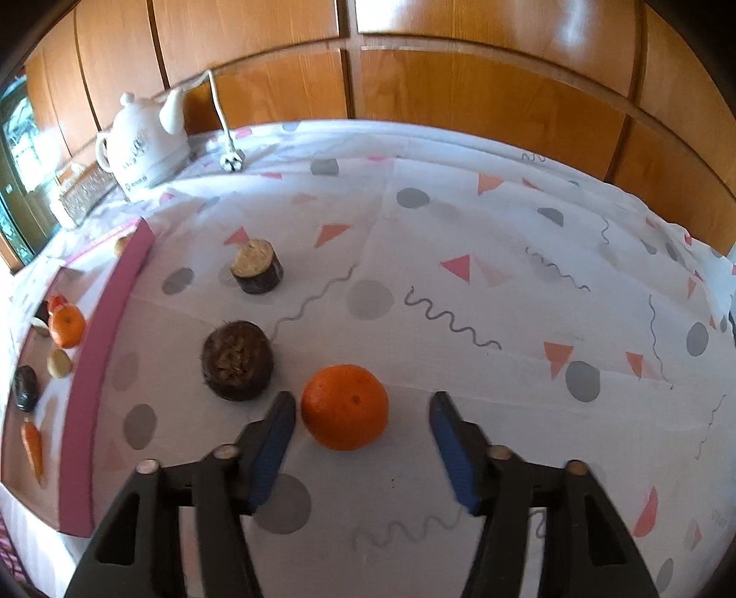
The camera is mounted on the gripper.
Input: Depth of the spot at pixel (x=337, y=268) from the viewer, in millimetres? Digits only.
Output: 194
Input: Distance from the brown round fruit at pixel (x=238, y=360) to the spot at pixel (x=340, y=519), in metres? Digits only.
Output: 0.091
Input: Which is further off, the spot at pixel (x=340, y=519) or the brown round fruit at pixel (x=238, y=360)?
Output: brown round fruit at pixel (x=238, y=360)
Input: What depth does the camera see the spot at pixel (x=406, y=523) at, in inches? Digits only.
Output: 4.0
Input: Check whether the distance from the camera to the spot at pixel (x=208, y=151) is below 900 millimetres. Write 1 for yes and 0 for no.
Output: 1
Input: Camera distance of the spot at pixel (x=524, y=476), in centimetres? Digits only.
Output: 6.0
